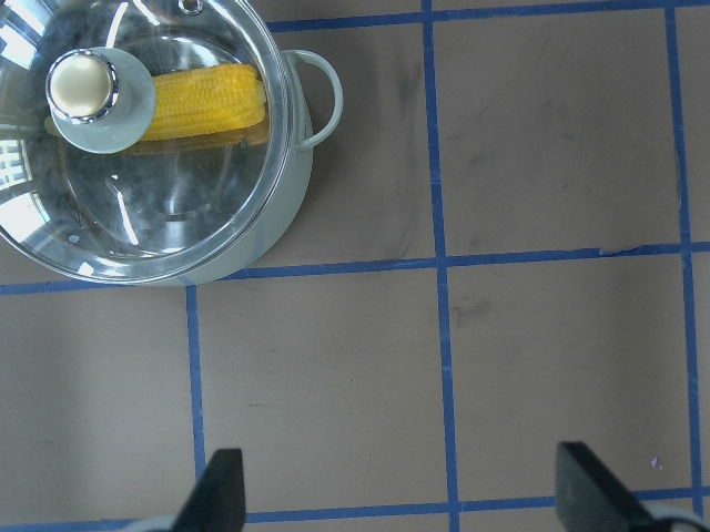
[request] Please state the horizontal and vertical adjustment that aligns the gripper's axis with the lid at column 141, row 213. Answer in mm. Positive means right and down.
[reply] [-200, -77]
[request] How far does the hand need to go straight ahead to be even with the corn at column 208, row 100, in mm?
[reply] 256
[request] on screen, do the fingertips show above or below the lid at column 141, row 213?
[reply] below
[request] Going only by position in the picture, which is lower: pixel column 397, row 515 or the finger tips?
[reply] pixel column 397, row 515
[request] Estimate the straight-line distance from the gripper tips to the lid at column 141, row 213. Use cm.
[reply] 36.4
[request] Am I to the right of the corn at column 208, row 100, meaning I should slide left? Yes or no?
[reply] yes
